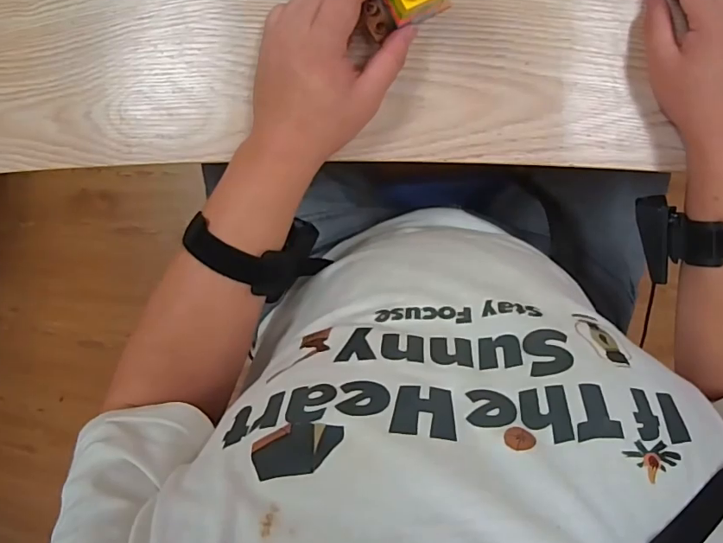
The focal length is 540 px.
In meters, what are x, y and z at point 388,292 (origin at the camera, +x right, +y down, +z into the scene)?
(0.017, 0.013, 0.337)

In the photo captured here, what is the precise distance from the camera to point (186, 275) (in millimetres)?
355

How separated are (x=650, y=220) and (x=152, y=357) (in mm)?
392

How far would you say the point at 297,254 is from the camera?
1.353 ft

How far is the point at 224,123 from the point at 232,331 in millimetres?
162

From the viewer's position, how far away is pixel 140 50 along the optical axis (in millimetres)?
384

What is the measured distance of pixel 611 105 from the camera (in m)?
0.37

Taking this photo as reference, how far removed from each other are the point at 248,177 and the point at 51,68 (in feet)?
0.77

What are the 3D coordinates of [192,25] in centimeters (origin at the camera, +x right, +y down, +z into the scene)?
(-13.7, -19.3, 37.7)

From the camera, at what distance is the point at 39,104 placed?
0.40 m

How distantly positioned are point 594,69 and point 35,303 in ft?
4.68

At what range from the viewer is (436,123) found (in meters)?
0.38

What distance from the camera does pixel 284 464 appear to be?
220 mm

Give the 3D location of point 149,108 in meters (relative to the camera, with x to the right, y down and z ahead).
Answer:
(-0.174, -0.130, 0.396)

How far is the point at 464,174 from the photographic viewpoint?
2.052 feet

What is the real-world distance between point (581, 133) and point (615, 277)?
0.713ft

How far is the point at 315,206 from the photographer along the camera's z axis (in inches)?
22.24
